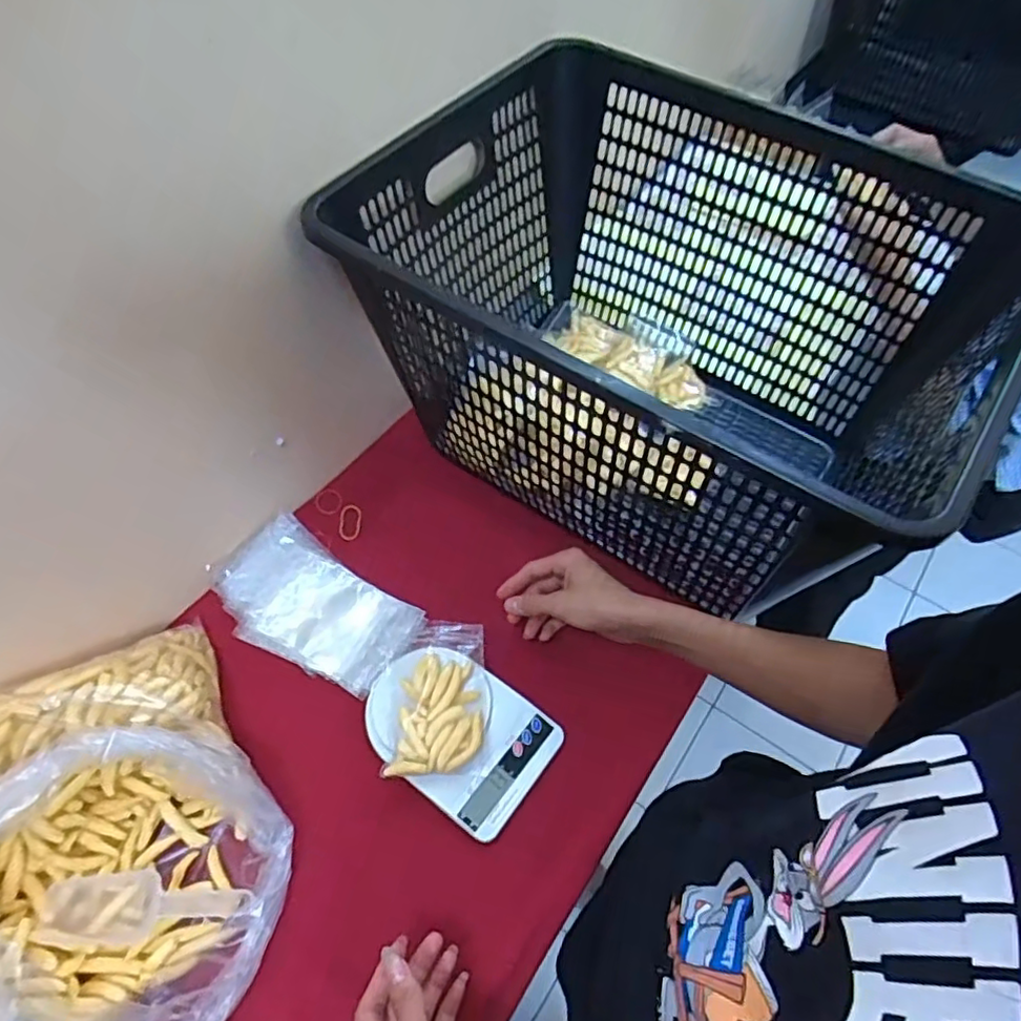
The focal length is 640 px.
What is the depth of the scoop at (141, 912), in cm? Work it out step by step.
Endpoints: (37, 919), (249, 892)
Actual size ≈ 17.5 cm
Size in the image = √((249 - 37)² + (919 - 892)²) = 214 px
Depth = focal length × actual size / size in the image = 640 × 17.5 / 214 = 52.3 cm
